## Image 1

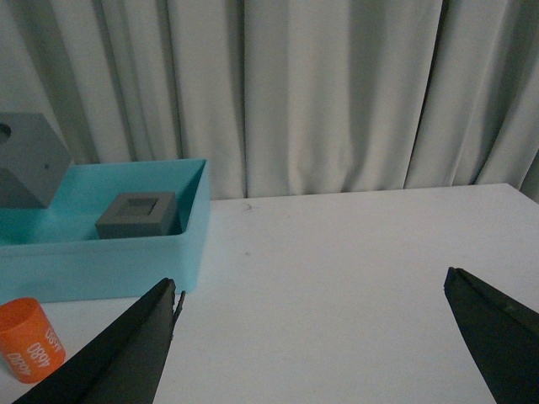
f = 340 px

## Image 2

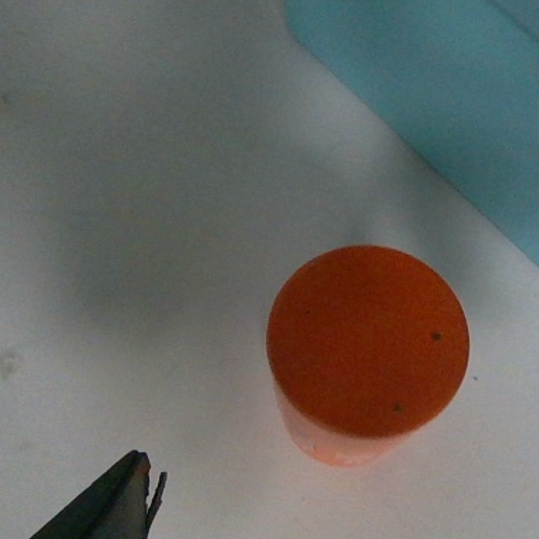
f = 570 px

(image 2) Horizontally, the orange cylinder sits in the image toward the right.
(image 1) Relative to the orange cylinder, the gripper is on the right.
